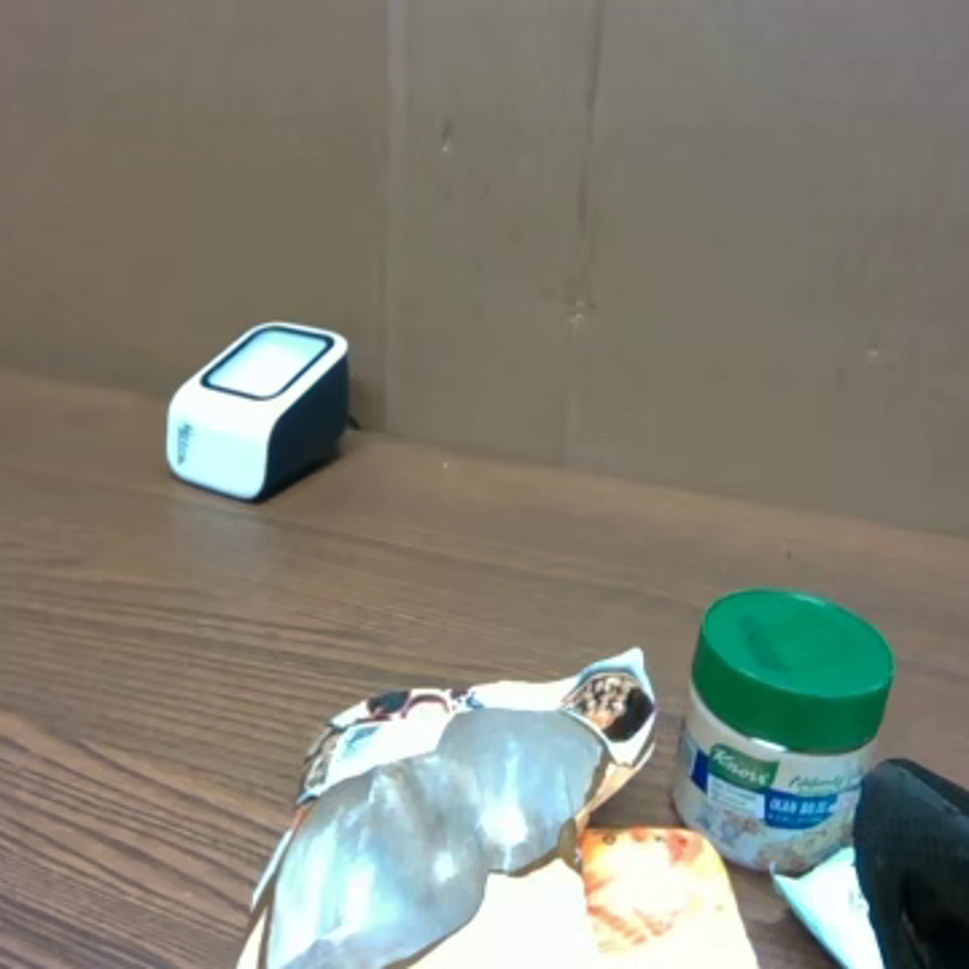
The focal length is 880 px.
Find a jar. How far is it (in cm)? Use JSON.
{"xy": [790, 663], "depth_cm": 29.6}
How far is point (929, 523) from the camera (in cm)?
57.2
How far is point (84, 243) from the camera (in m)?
0.780
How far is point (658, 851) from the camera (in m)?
0.291
